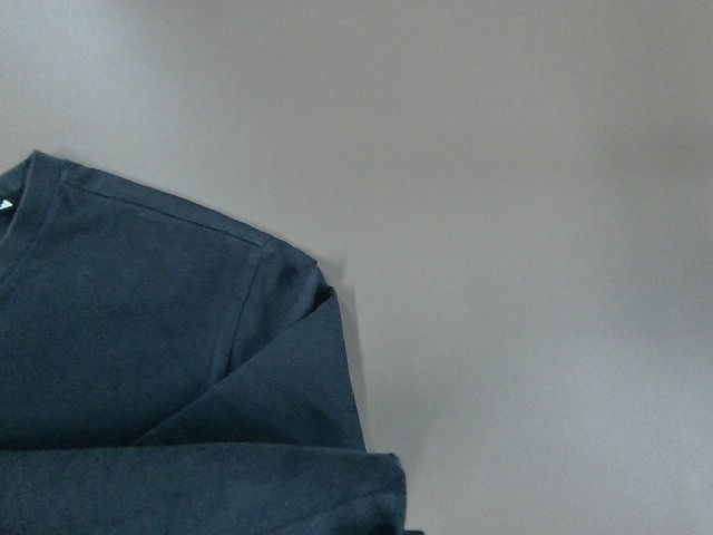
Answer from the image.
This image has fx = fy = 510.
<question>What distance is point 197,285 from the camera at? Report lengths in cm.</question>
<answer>28.9 centimetres</answer>
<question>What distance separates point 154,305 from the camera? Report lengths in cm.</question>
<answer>28.3 centimetres</answer>
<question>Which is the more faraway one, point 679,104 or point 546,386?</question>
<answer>point 679,104</answer>
